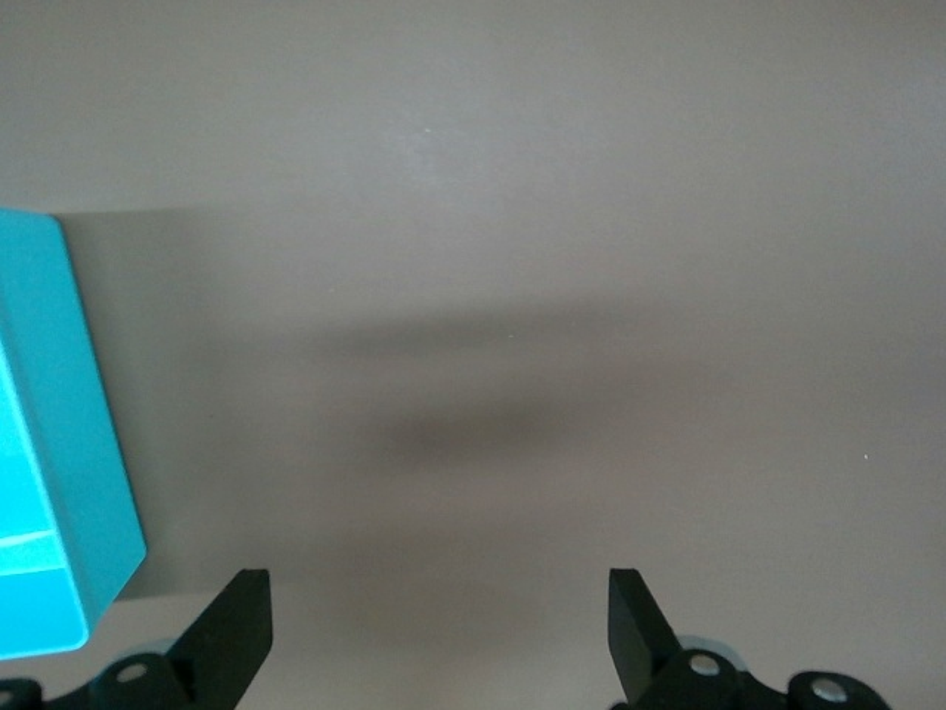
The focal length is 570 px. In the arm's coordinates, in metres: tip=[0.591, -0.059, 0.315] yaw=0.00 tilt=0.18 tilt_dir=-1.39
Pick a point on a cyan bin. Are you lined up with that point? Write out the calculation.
Cyan bin: at (53, 444)
Where the gripper would land: (452, 337)
Gap right in the picture ≈ -0.284 m
Gap up in the picture ≈ -0.054 m
Picture right, in the arm's axes = (cos(yaw), sin(yaw)) = (cos(0.00), sin(0.00)) = (1.000, 0.000)
Picture up, in the arm's axes = (-sin(yaw), cos(yaw)) = (0.000, 1.000)
Move = gap right × picture right + gap up × picture up = -0.284 × (1.000, 0.000) + (-0.054) × (0.000, 1.000) = (-0.284, -0.054) m
Target = tip + move = (0.591, -0.059) + (-0.284, -0.054) = (0.307, -0.113) m
Distance to move = √((-0.284)² + (-0.054)²) = 0.289 m
Lined up (within 0.02 m)? 0.289 ≥ 0.02, so no
